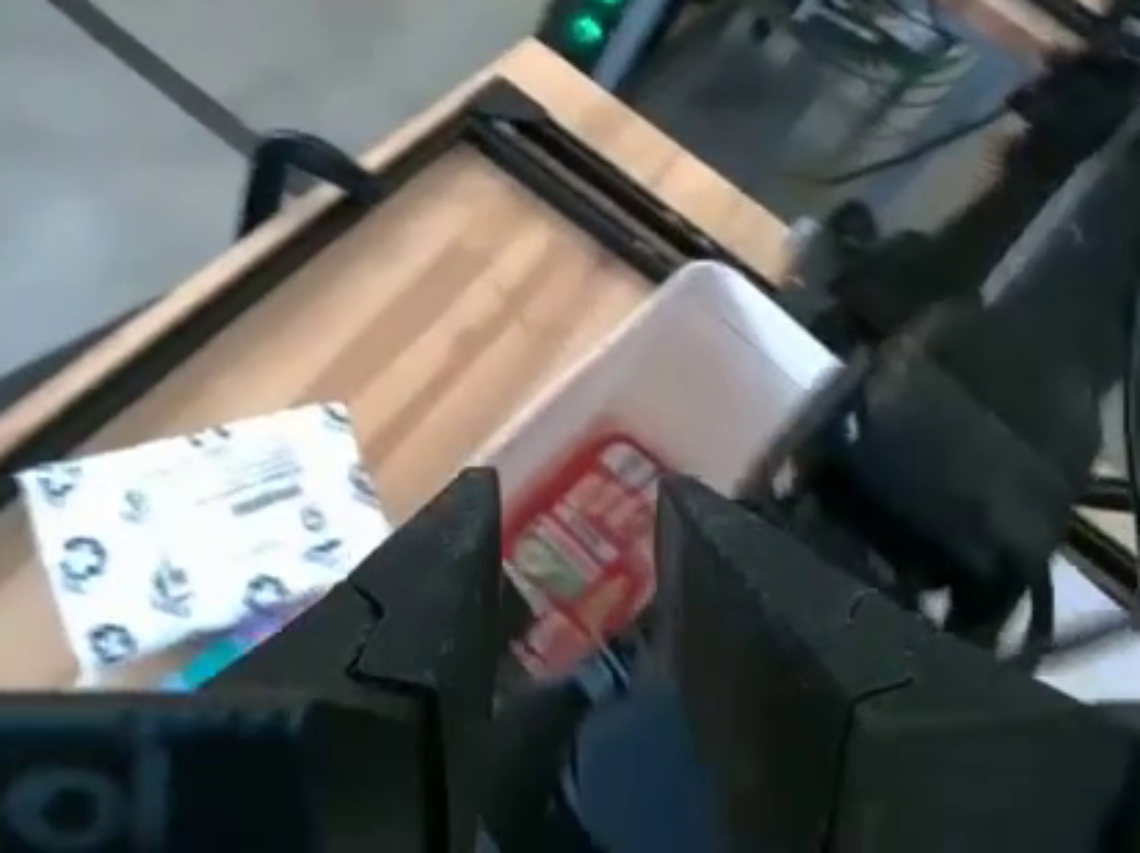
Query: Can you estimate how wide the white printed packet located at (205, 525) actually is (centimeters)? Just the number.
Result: 10.7
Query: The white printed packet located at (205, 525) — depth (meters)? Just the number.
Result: 0.478
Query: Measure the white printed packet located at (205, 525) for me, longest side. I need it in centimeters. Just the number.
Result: 17.3
